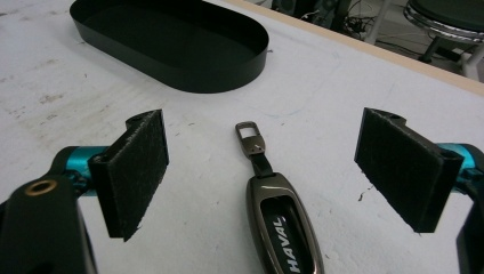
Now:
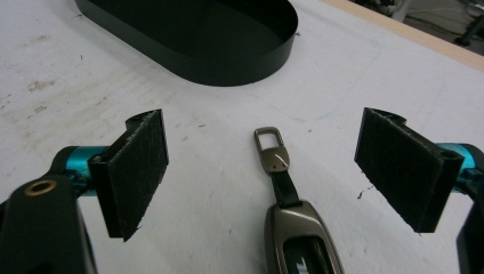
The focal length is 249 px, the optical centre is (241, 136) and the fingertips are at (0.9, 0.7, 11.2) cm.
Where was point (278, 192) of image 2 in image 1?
[256, 168]
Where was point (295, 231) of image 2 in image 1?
[270, 193]
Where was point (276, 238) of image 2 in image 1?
[255, 199]
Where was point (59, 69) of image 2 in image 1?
[67, 85]
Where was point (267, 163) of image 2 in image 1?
[247, 148]
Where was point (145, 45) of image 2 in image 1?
[141, 62]
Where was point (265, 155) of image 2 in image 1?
[245, 143]
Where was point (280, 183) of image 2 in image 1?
[257, 162]
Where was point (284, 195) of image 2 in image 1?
[261, 170]
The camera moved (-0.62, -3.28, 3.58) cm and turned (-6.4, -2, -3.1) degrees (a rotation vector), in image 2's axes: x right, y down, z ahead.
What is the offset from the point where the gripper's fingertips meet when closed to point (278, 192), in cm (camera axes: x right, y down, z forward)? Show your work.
Match in image 1: (256, 168)
Lens distortion: small
With the camera's turn undone = (256, 168) rotated by (6.4, 2, 3.1) degrees = (264, 141)
Disparity in y = 141 - 192 = -51 px
Pixels from centre = 141 - 136 = 5 px
Depth = (focal length * move down - pixels from centre * move ahead) / disparity = (249 * (-3.28) - 5 * 3.58) / (-51) = (-816.72 - 17.9) / (-51) = -834.62 / (-51) = 16.4 cm
Right of the camera = (x - centre x) * depth / focal length = (278 - 241) * 16.4 / 249 = 2.4 cm
Down from the camera = (y - centre y) * depth / focal length = (192 - 136) * 16.4 / 249 = 3.7 cm
From the fingertips = (right, down, depth) - fingertips = (2.4, 3.7, 16.4) - (0.9, 0.7, 11.2) = (1.5, 3.0, 5.2) cm
Between the fingers? no
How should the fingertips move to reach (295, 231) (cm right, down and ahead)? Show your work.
Match in image 1: (270, 193)
Lens distortion: small
With the camera's turn undone = (270, 193) rotated by (6.4, 2, 3.1) degrees = (276, 166)
Disparity in y = 166 - 231 = -65 px
Pixels from centre = 166 - 136 = 30 px
Depth = (focal length * move down - pixels from centre * move ahead) / disparity = (249 * (-3.28) - 30 * 3.58) / (-65) = (-816.72 - 107.4) / (-65) = -924.12 / (-65) = 14.2 cm
Right of the camera = (x - centre x) * depth / focal length = (295 - 241) * 14.2 / 249 = 3.1 cm
Down from the camera = (y - centre y) * depth / focal length = (231 - 136) * 14.2 / 249 = 5.4 cm
From the fingertips = (right, down, depth) - fingertips = (3.1, 5.4, 14.2) - (0.9, 0.7, 11.2) = (2.2, 4.7, 3.0) cm
Between the fingers? no
